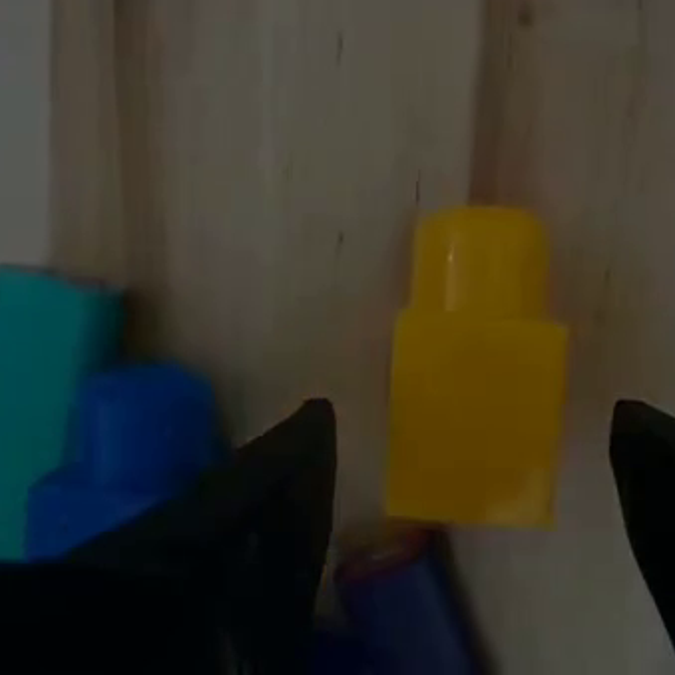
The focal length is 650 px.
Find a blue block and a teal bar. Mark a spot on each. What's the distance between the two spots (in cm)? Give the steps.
Blue block: pixel (142, 447), depth ≈ 12.3 cm
Teal bar: pixel (20, 427), depth ≈ 13.4 cm
Difference across the image ≈ 3.0 cm
Depth difference = 13.4 − 12.3 = 1.1 cm
Distance = √(difference across the image² + depth difference²) = √(3.0² + 1.1²) = 3.2 cm
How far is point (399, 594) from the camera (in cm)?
14.4
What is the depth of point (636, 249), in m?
0.145
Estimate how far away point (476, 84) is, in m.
0.141
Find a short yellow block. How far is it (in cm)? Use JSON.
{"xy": [470, 375], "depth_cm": 11.9}
